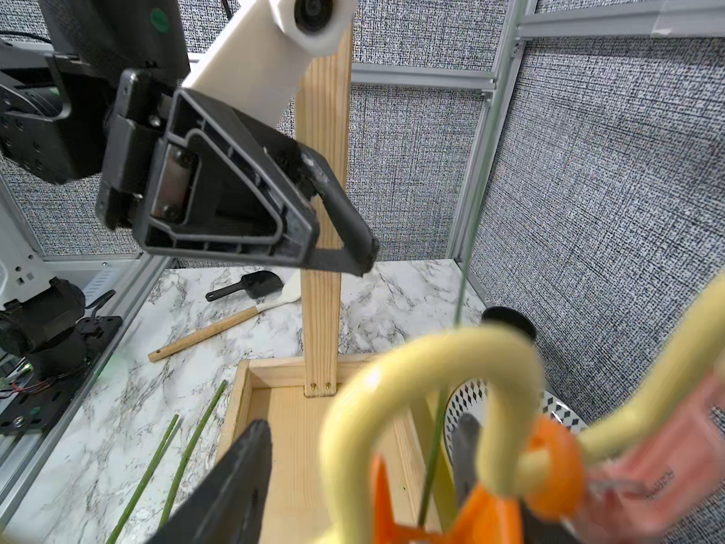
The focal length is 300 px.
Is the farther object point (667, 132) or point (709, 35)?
point (667, 132)

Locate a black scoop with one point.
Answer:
(255, 284)

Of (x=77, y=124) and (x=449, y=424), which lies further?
(x=449, y=424)

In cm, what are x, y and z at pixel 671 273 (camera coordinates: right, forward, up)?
(37.1, 36.7, -0.2)

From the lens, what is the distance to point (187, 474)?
382mm

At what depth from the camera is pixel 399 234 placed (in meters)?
0.813

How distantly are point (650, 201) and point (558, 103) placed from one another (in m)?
0.231

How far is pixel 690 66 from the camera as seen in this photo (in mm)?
336

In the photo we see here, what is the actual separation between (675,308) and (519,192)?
0.337m

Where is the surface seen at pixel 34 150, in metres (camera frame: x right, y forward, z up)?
(-0.203, 0.184, 0.070)

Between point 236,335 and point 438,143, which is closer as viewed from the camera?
point 236,335

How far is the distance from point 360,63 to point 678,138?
0.495 meters

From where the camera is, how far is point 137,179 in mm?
127

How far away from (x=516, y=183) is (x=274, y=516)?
0.673 metres

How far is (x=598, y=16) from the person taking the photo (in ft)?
1.297

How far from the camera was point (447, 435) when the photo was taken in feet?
1.348

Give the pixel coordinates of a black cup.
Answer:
(507, 320)

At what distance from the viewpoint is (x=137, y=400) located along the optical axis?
45.3cm

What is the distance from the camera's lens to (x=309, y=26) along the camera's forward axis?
13.4 centimetres
